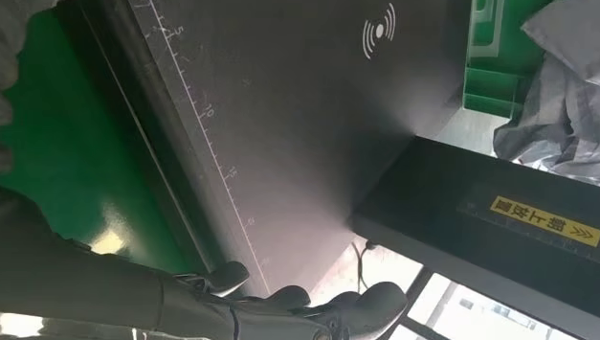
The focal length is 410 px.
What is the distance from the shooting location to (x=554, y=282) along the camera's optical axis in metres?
0.346

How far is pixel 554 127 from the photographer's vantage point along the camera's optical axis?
21.33 inches

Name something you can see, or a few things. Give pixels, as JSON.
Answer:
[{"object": "scan plate", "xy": [291, 82]}]

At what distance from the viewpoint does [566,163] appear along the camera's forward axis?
0.519m

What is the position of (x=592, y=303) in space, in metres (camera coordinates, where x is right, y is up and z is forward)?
(0.235, -0.107, 0.326)

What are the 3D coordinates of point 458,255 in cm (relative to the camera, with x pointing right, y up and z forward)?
(14.8, -8.0, 38.3)

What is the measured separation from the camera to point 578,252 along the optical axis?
0.361m

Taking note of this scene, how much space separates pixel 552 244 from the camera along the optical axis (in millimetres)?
372

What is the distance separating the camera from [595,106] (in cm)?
52.3

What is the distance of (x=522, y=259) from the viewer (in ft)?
1.204

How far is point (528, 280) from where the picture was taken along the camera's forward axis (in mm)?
351
